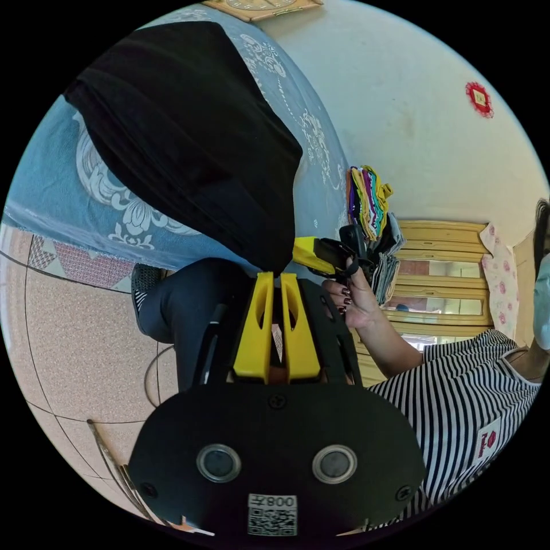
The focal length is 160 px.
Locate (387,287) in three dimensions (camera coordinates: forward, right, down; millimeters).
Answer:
(943, 740, 47)

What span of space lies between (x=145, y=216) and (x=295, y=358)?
16.4 centimetres

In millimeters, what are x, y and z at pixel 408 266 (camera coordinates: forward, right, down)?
(1276, 1296, -139)

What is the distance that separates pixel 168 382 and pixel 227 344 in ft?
2.629

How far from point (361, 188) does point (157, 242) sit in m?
0.962

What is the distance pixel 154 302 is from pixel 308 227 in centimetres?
35.9

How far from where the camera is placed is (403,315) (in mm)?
1263

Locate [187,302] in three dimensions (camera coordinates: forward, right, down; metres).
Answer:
(0.190, -0.116, 0.028)

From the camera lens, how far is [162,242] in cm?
14.2

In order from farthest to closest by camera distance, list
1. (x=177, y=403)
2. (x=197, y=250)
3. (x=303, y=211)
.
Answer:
1. (x=303, y=211)
2. (x=197, y=250)
3. (x=177, y=403)

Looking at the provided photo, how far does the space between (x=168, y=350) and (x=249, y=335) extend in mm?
730

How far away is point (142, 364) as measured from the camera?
1.539 feet

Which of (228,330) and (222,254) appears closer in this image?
(228,330)

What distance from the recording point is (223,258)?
0.706ft

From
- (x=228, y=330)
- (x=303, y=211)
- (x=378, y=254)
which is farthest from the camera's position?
(x=378, y=254)

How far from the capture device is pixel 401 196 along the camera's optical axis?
1072mm

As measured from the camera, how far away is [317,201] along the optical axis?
1.401 feet

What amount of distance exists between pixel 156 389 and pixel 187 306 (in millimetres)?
695

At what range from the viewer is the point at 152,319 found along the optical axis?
0.232 metres

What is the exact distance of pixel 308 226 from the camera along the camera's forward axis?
1.224 feet

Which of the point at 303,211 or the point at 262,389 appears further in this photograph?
the point at 303,211

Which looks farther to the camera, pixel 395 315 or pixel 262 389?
pixel 395 315

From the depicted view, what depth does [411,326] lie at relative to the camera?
3.947 ft
